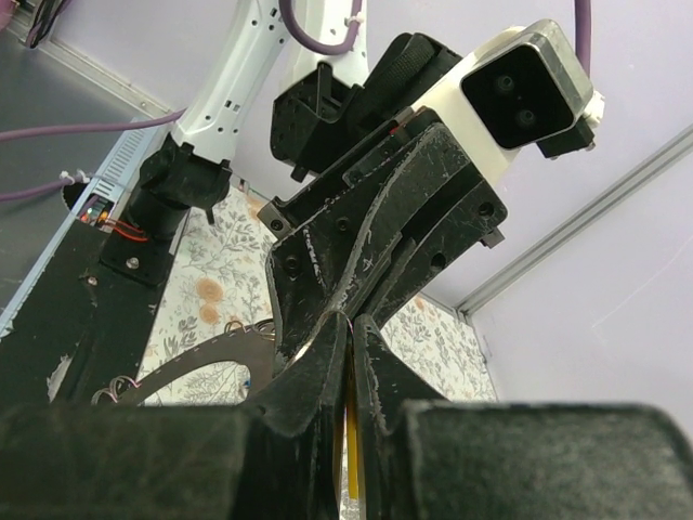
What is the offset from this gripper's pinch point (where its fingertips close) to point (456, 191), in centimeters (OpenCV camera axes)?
(4.6, -5.0, 5.4)

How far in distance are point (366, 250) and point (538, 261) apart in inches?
39.28

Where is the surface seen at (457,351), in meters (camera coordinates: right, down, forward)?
(0.234, 0.193, 0.982)

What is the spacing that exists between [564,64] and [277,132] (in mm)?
211

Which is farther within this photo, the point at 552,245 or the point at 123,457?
the point at 552,245

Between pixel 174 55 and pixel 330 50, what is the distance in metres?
0.536

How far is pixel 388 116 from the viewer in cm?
28.3

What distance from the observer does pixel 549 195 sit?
38.96 inches

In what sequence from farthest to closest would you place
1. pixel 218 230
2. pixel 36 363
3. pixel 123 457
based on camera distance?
pixel 218 230 > pixel 36 363 > pixel 123 457

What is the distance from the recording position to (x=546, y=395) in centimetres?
91.1

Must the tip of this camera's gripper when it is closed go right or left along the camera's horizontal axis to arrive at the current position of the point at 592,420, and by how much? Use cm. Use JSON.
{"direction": "right", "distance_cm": 1.6}

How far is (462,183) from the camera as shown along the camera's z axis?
0.667 ft

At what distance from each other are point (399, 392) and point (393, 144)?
5.70 inches

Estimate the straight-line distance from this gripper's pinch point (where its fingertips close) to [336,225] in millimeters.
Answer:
71

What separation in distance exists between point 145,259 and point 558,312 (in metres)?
0.809

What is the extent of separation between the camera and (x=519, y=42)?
0.185 metres

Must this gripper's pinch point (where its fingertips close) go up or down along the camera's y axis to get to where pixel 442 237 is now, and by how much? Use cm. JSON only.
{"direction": "up", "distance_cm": 3.0}

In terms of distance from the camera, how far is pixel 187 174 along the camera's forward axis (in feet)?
1.732

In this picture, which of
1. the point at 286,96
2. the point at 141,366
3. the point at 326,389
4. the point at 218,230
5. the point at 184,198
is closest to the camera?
the point at 326,389

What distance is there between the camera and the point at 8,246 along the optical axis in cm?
47.3

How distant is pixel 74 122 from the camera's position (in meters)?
0.656

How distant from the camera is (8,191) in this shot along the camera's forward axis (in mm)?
514

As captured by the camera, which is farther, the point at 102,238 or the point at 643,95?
the point at 643,95

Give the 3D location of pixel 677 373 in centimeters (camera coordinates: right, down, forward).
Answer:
(53.7, 18.3, 74.2)

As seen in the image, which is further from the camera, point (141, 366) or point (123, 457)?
point (141, 366)

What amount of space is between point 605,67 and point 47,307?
3.026 ft

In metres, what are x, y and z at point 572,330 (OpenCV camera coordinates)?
(0.455, 0.143, 0.932)
